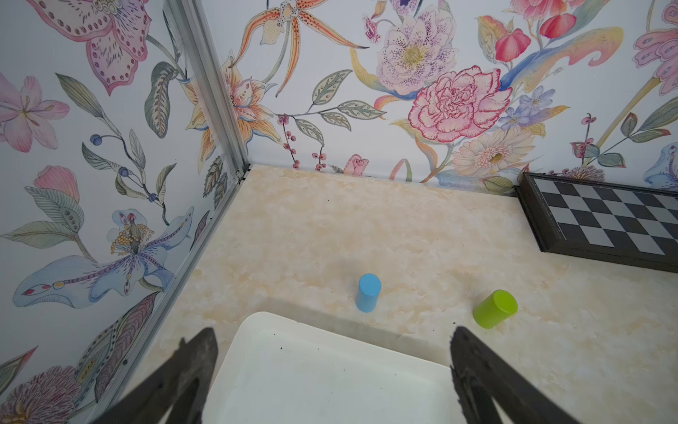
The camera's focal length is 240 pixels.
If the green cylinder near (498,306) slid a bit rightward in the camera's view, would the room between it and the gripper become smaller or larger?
larger
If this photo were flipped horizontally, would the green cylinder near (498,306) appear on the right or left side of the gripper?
left
